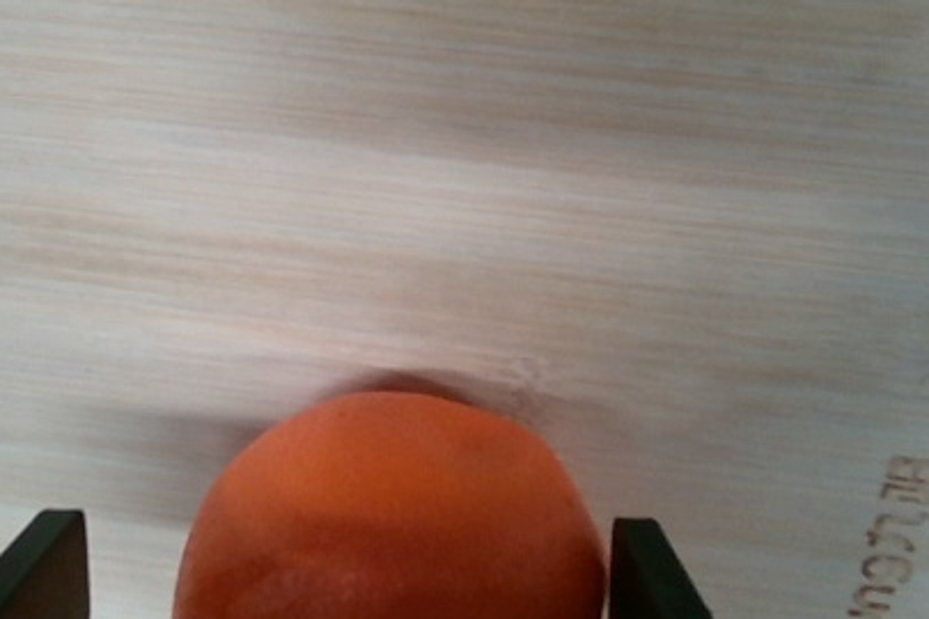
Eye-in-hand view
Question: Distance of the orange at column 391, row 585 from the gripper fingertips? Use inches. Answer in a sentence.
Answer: The orange at column 391, row 585 is located 1.5 inches from the end effector's fingertips.

